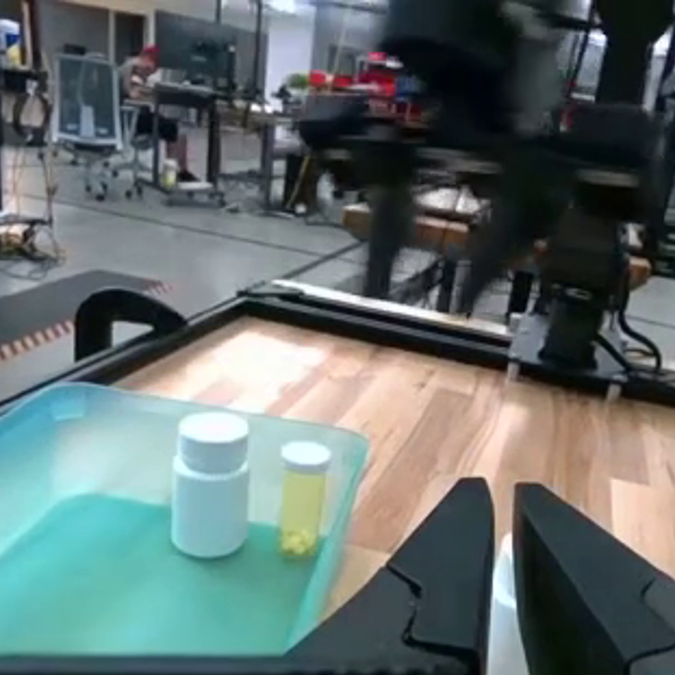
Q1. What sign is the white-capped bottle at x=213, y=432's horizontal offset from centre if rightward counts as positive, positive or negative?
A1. negative

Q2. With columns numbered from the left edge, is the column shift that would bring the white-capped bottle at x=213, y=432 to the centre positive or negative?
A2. positive

